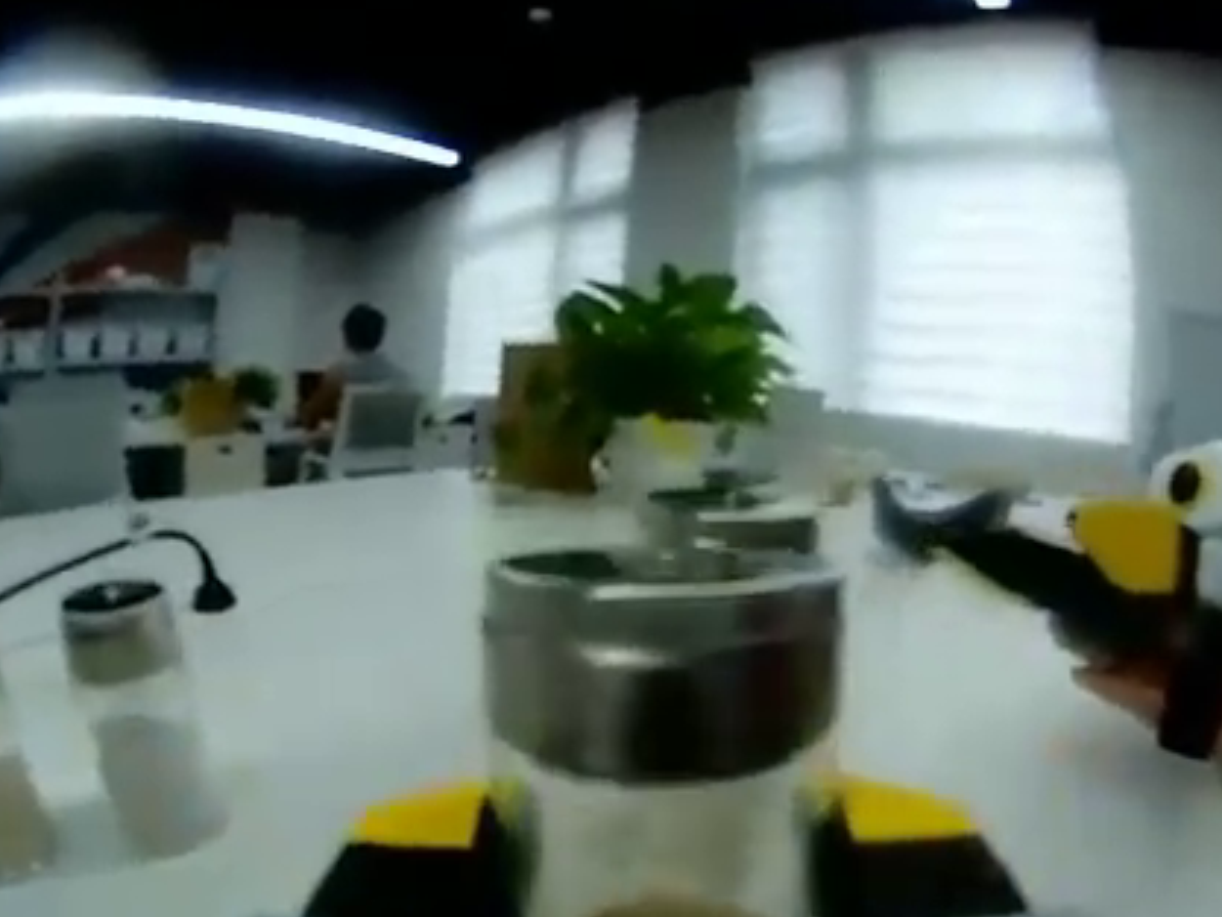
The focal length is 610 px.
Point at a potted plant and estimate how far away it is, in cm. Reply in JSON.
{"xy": [669, 364], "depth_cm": 84.8}
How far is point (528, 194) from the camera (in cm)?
339.5
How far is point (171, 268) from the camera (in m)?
3.228
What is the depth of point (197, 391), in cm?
208.6
